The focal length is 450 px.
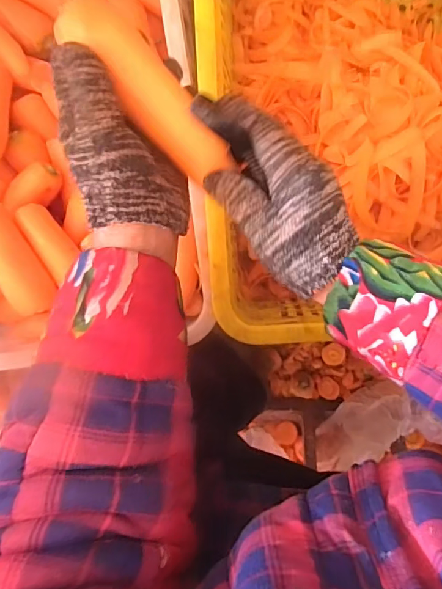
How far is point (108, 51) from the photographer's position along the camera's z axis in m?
0.255

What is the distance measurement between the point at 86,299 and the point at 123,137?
9.6 cm

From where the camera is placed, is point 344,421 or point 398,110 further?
point 344,421

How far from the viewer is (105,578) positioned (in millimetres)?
246

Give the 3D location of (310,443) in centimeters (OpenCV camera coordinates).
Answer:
(14.2, 22.4, 69.9)

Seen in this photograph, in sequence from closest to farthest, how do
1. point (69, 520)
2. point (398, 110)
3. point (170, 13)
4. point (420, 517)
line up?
1. point (420, 517)
2. point (69, 520)
3. point (170, 13)
4. point (398, 110)

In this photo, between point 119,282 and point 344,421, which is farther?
point 344,421

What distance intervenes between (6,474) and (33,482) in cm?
1.6

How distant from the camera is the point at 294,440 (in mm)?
746

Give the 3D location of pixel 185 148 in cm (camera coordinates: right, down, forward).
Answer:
(-2.2, -9.6, 28.6)

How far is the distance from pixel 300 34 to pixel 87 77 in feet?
1.449

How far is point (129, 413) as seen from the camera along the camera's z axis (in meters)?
0.265

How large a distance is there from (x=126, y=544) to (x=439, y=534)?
0.525ft

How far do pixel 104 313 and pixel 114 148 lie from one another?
0.094 metres

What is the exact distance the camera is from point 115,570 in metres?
0.249

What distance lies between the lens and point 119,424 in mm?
262

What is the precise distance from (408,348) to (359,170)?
284 mm

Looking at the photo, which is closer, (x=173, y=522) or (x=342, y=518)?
(x=342, y=518)

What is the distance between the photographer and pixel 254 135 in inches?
10.66

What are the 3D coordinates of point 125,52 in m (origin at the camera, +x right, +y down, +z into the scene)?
(-0.055, -0.144, 0.258)

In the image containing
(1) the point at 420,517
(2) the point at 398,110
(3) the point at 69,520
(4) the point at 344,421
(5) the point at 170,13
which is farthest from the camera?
(4) the point at 344,421

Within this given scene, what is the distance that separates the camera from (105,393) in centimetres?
26.0

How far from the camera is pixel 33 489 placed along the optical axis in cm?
25.4
